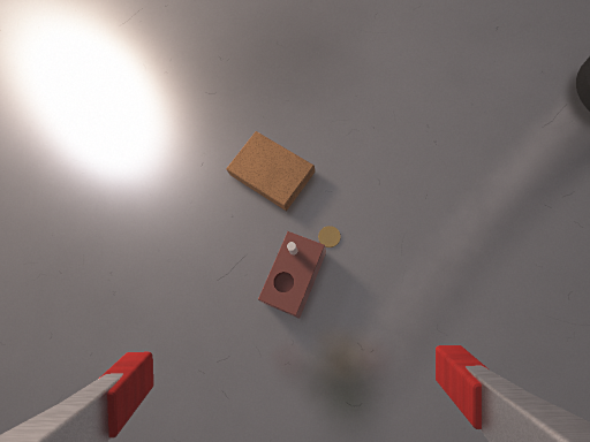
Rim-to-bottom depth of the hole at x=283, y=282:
7 millimetres
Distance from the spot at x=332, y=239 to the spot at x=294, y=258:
47 millimetres
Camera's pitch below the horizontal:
71°
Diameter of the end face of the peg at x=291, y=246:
7 millimetres
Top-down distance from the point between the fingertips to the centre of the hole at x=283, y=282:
67 millimetres
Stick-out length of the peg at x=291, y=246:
16 millimetres
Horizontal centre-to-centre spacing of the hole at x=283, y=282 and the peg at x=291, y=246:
28 millimetres
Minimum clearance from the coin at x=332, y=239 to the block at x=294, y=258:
5 millimetres
